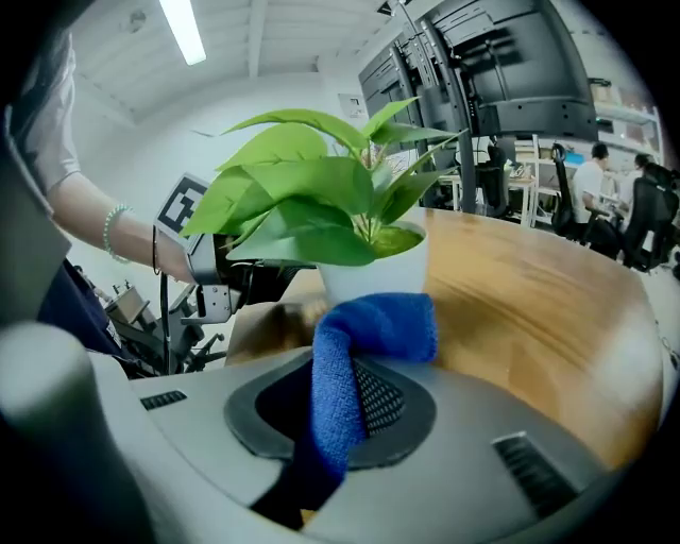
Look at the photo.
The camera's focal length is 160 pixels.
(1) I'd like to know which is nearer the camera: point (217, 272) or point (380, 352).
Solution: point (380, 352)
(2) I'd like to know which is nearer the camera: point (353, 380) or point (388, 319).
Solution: point (353, 380)
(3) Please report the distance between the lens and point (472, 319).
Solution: 12.0 cm
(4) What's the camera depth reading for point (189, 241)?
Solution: 11.2 cm
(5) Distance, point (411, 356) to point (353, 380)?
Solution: 5.1 cm
